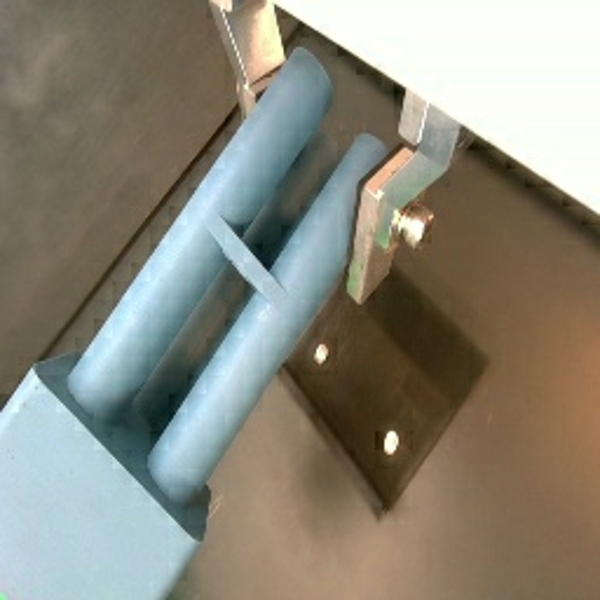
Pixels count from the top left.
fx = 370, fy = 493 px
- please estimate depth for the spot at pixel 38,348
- about 400 millimeters
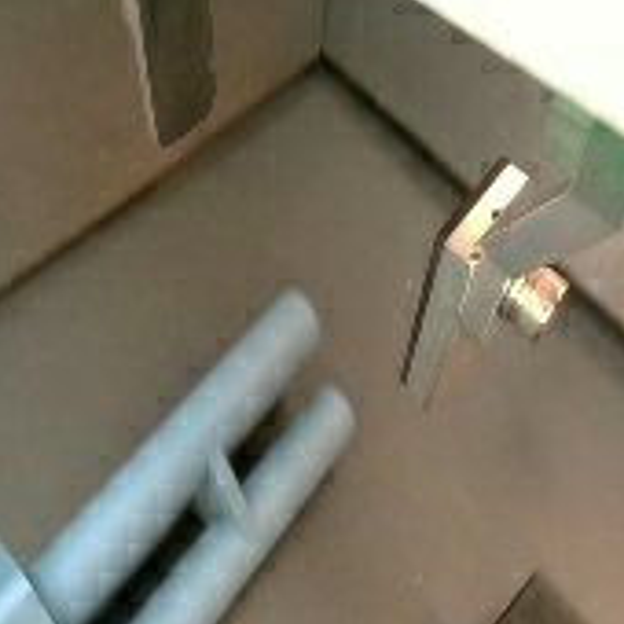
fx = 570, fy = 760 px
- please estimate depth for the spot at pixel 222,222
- about 279 millimeters
